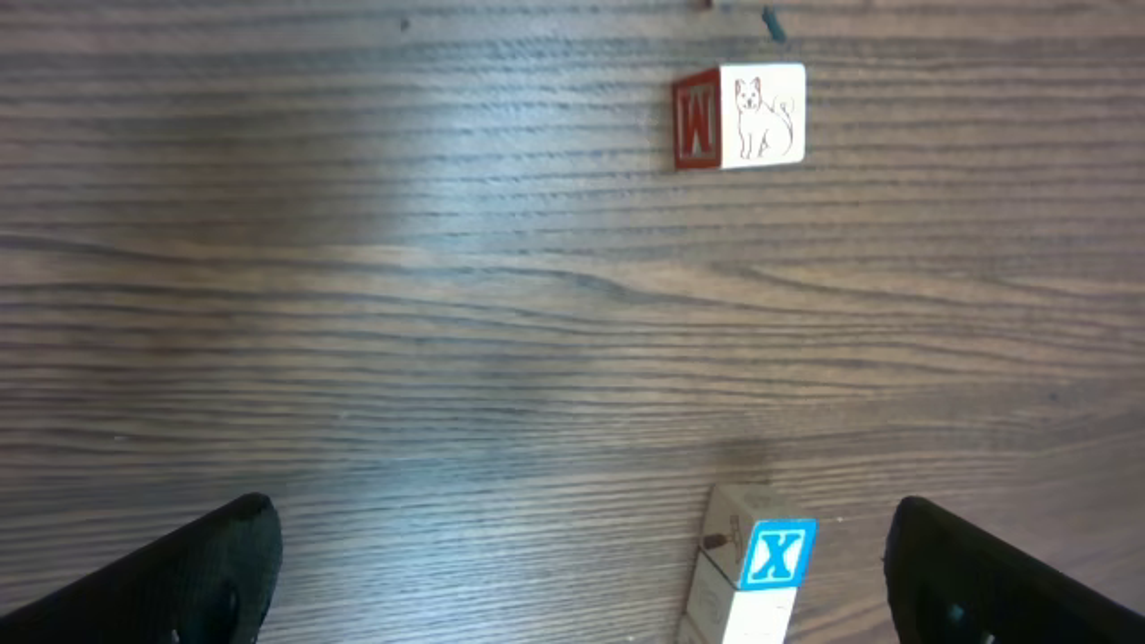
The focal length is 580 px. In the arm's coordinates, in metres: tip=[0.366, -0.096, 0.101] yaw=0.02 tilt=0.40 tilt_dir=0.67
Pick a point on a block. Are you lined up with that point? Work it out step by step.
Block: at (741, 101)
Going straight down, the gripper lands at: (469, 357)
Gap right in the picture: about 0.079 m
Gap up in the picture: about 0.082 m
Picture right, in the arm's axes = (cos(yaw), sin(yaw)) = (cos(0.02), sin(0.02)) = (1.000, 0.020)
Picture up, in the arm's axes = (-sin(yaw), cos(yaw)) = (-0.020, 1.000)
Move = gap right * picture right + gap up * picture up = 0.079 * (1.000, 0.020) + 0.082 * (-0.020, 1.000) = (0.077, 0.084) m
New position = tip + move = (0.366, -0.096) + (0.077, 0.084) = (0.443, -0.012) m
Distance to move = sqrt(0.077^2 + 0.084^2) = 0.114 m
Lined up (within 0.02 m)? 0.114 >= 0.02, so no
